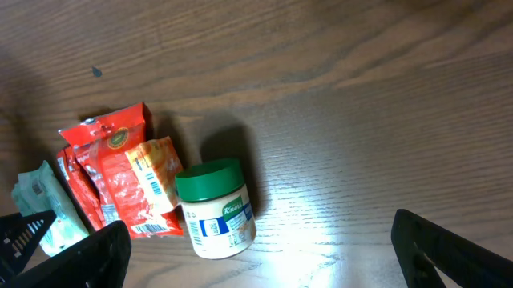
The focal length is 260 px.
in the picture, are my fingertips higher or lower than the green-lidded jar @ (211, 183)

lower

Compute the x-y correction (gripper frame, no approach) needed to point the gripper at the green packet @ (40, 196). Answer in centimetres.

left 29.7 centimetres / down 14.4 centimetres

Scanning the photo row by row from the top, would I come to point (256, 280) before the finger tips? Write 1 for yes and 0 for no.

0

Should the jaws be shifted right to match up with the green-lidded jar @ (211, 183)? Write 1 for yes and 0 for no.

0

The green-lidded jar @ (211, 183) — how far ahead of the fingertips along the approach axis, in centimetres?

12.4 centimetres

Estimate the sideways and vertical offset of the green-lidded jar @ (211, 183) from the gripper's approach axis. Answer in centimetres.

left 3.9 centimetres / down 5.8 centimetres

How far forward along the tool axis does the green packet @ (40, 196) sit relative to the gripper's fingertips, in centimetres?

21.9 centimetres

